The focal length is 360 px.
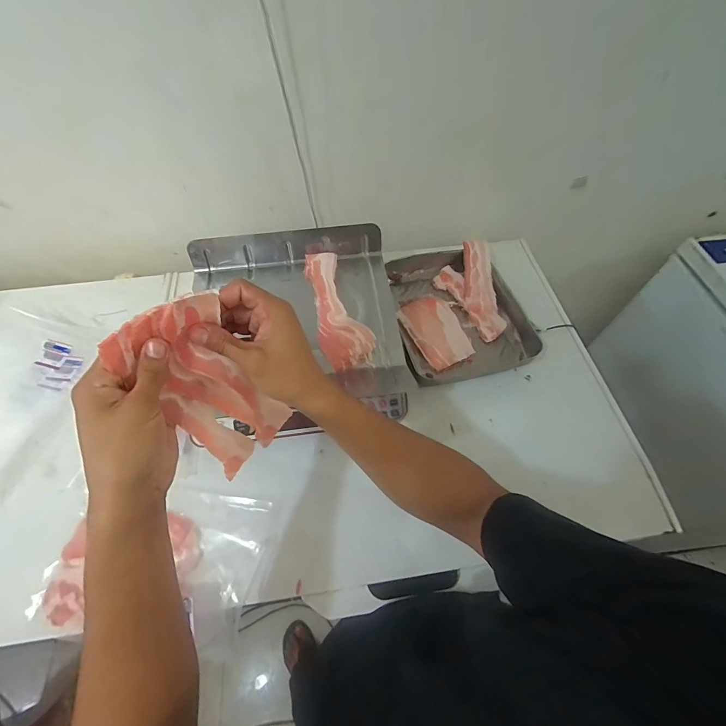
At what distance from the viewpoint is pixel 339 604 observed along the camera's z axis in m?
0.50

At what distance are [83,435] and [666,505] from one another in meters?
0.73

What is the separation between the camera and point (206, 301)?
322mm

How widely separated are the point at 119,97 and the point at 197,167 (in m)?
0.15

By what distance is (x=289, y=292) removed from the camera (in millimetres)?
645

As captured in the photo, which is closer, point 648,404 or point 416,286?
point 416,286

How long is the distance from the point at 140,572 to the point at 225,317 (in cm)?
22.4

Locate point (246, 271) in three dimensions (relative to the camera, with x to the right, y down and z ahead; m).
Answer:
(-0.215, -0.168, 0.659)

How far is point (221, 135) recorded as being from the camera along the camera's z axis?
2.184ft

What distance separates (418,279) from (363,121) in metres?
0.32

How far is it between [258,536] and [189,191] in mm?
662

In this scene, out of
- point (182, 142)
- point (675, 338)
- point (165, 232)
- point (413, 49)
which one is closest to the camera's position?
point (413, 49)

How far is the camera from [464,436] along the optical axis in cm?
60.9

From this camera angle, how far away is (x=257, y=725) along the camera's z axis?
1.18 metres

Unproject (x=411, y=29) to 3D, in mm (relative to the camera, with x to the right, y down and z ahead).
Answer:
(76, -526, 564)

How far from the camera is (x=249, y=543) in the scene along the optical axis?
0.52m

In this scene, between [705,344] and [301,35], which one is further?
[705,344]

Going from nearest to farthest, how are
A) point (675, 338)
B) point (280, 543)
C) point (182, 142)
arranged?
point (280, 543) → point (182, 142) → point (675, 338)

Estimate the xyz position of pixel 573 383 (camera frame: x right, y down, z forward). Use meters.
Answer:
(0.377, 0.038, 0.643)

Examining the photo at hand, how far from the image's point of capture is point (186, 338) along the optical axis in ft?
1.07

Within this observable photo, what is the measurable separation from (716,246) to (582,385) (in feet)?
1.55

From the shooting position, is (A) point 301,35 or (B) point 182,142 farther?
(B) point 182,142

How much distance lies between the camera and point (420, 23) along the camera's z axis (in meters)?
0.56
